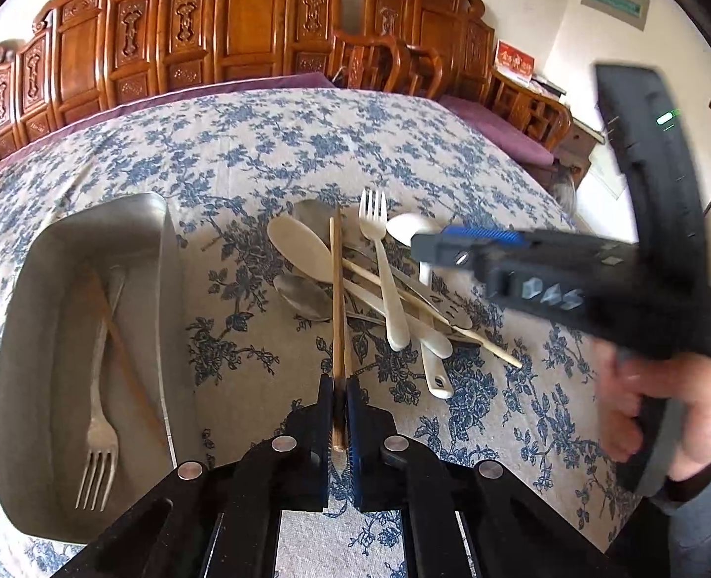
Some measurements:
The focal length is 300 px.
**Question:** Depth estimate for the point at (535, 132), please. In mm, please.
**Answer:** About 1033 millimetres.

**Question:** Depth estimate for the point at (117, 314), please. In mm, please.
**Answer:** About 161 millimetres.

**Question:** Depth estimate for the point at (366, 189), please. In mm, please.
**Answer:** About 297 millimetres.

**Question:** Depth estimate for the point at (330, 59), please. In mm, please.
**Answer:** About 940 millimetres.

